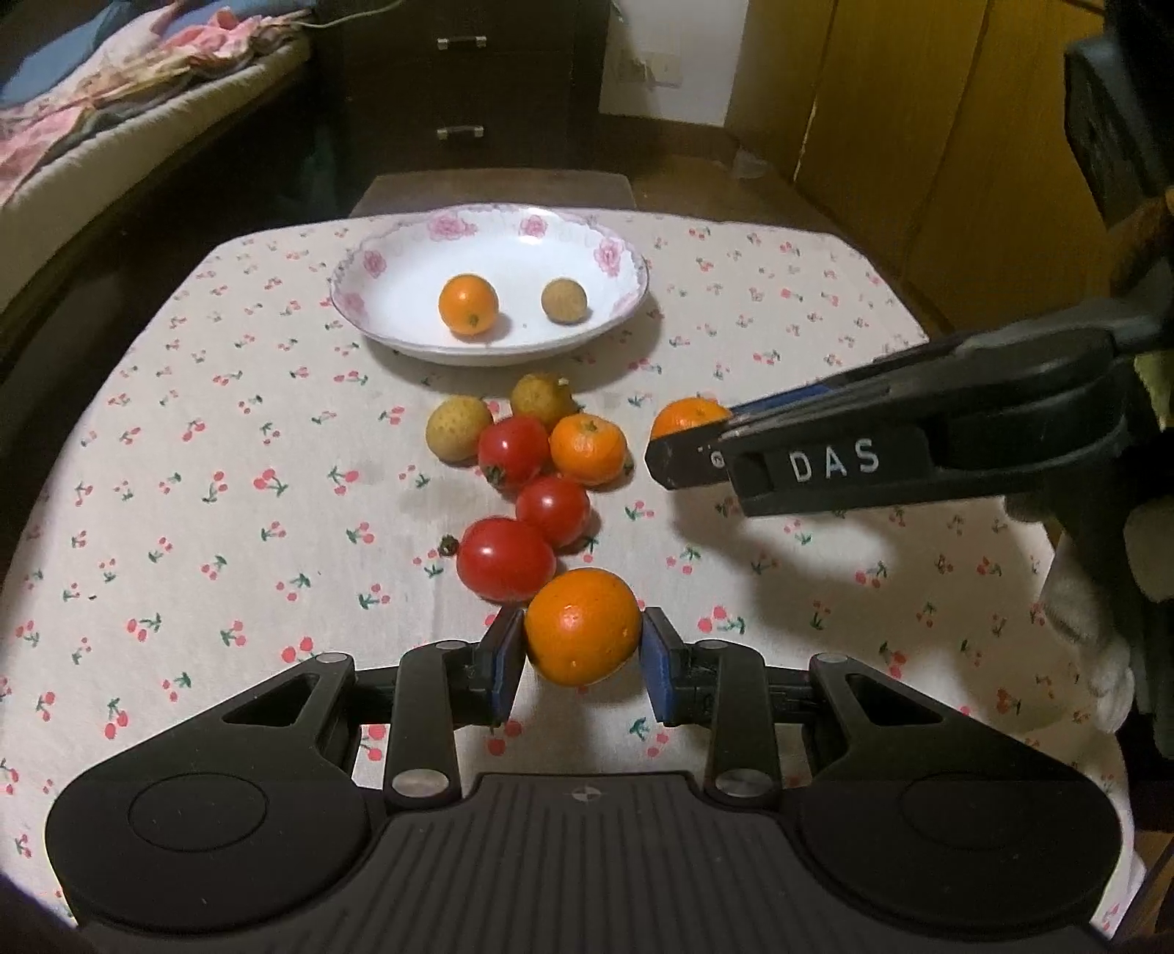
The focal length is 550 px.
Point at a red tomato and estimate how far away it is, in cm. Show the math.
Position in the image: (503, 558)
Edges: (491, 601), (520, 523)
Size in pixels = √((520 - 491)² + (601 - 523)²) = 83 px
Physical size ≈ 3.0 cm
Depth = focal length · physical size / size in pixels = 550 · 3.0 / 83 = 19.9 cm
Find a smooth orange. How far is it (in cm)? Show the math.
Position in the image: (588, 448)
Edges: (551, 431), (623, 466)
Size in pixels = √((623 - 551)² + (466 - 431)²) = 80 px
Physical size ≈ 3.4 cm
Depth = focal length · physical size / size in pixels = 550 · 3.4 / 80 = 23.4 cm
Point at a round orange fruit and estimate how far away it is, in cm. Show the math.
Position in the image: (580, 624)
Edges: (556, 577), (606, 676)
Size in pixels = √((606 - 556)² + (676 - 577)²) = 111 px
Physical size ≈ 3.0 cm
Depth = focal length · physical size / size in pixels = 550 · 3.0 / 111 = 14.9 cm
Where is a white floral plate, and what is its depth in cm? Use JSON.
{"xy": [385, 286], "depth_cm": 30.9}
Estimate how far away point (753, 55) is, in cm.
102.5
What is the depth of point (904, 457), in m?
0.084
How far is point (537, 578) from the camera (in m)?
0.193
